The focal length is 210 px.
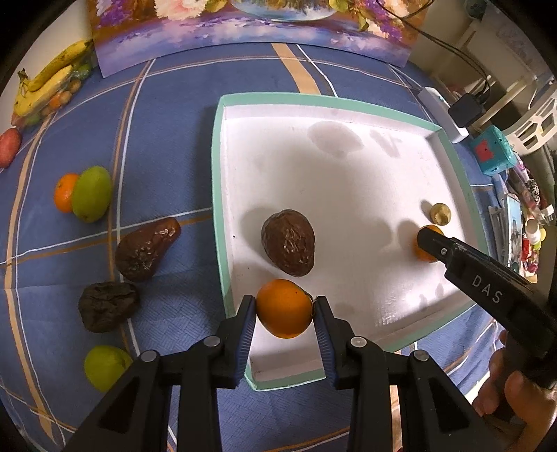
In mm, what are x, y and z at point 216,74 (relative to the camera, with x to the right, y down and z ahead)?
(-78, -204, 188)

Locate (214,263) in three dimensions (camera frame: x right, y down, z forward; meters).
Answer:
(-0.048, 0.014, 0.148)

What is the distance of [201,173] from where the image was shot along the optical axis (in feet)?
0.527

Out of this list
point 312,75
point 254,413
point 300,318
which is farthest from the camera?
point 312,75

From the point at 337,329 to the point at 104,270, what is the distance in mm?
175

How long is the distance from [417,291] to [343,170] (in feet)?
0.436

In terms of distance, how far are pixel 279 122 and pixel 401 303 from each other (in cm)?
20.1

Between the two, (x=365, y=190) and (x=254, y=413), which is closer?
(x=254, y=413)

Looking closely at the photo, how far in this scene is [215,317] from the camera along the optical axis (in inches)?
5.50

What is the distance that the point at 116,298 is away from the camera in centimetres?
11.1

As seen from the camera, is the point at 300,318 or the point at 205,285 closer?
the point at 300,318

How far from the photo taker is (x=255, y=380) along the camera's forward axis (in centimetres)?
12.6

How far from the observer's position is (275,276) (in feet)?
0.496

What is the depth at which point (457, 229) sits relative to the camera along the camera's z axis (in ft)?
0.648

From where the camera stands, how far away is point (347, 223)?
170 millimetres

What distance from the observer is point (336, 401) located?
137mm

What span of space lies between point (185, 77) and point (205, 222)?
0.200 m

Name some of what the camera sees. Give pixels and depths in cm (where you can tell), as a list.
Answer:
- small orange [64, 192]
- dark wrinkled avocado [288, 241]: 12.9 cm
